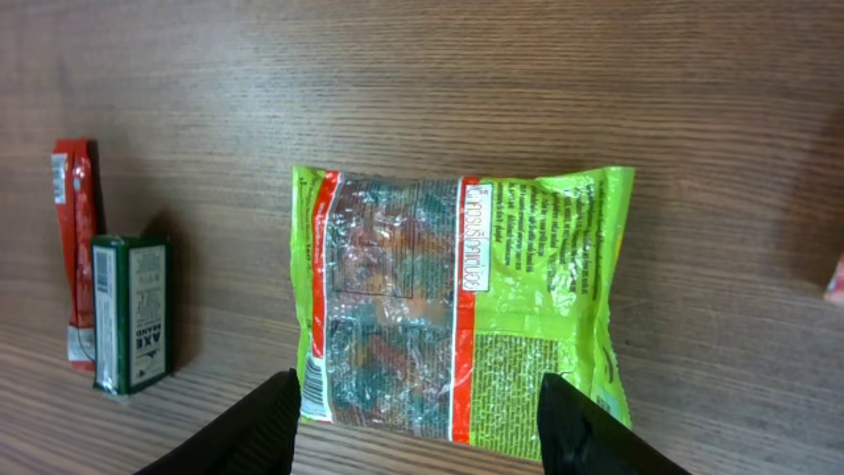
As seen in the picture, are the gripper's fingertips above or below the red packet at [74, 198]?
below
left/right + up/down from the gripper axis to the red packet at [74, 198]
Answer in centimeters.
22.6 cm to the left, 2.1 cm down
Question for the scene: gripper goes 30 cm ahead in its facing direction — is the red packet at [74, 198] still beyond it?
nope
